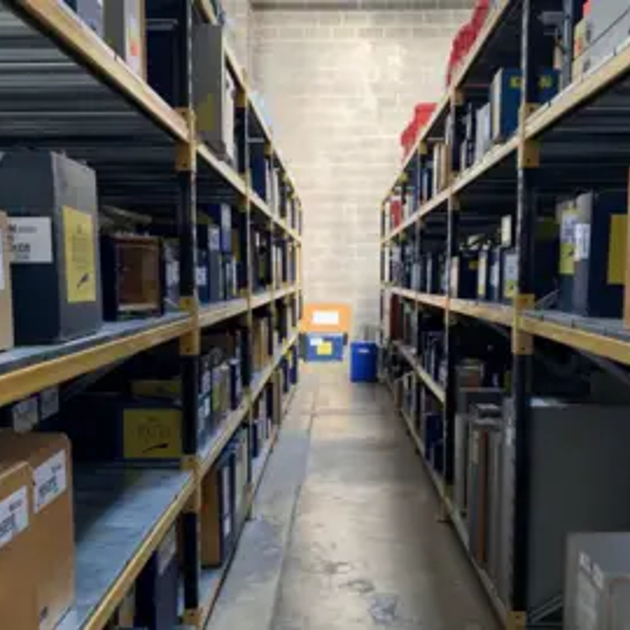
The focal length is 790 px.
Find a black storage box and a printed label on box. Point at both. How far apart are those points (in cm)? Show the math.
Black storage box: pixel (45, 239), depth ≈ 206.5 cm
Printed label on box: pixel (80, 255), depth ≈ 226.7 cm
Gap in the image plane ≈ 4.1 cm
Depth gap = 226.7 − 206.5 = 20.2 cm
Total distance = √(gap in the image plane² + depth gap²) = √(4.1² + 20.2²) = 20.6 cm
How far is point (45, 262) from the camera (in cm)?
206.7
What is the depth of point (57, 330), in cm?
208.1
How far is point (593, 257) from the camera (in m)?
2.805
